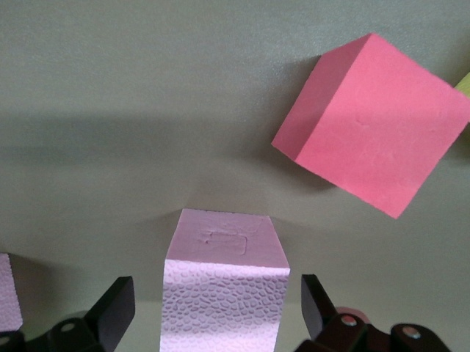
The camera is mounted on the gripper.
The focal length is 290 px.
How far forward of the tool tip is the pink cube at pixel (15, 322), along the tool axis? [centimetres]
Roughly 3.4 cm.
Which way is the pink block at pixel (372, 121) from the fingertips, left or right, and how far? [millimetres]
About 70 mm right, I think.
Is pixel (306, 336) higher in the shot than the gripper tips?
No.
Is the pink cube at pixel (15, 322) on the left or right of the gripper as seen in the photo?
Confirmed: left.
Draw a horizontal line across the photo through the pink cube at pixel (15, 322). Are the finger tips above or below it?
In the photo, the finger tips are above the pink cube at pixel (15, 322).
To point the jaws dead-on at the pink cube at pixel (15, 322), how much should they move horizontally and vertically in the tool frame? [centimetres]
It's 14.7 cm left and 4.8 cm down.
